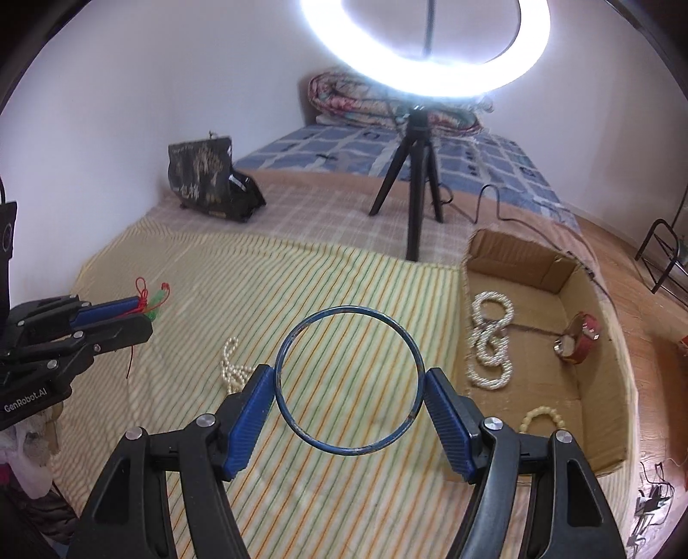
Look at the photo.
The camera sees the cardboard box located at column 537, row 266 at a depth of 27 centimeters.
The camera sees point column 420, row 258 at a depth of 34 centimeters.
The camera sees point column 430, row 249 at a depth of 35 centimeters.
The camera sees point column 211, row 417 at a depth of 7 centimeters.
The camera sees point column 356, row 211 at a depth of 42 centimeters.
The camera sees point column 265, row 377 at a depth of 10 centimeters.
